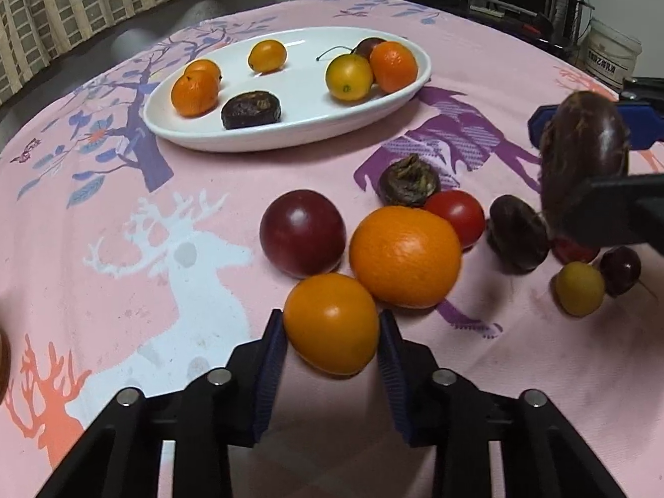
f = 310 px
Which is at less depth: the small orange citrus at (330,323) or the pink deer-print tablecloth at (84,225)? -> The small orange citrus, by the look of it.
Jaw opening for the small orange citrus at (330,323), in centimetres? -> Approximately 3.8 centimetres.
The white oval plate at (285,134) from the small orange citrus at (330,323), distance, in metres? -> The distance is about 0.113 metres.
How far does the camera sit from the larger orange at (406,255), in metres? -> 0.108 metres.
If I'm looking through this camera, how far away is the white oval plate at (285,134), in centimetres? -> Estimated at 16.6 centimetres.
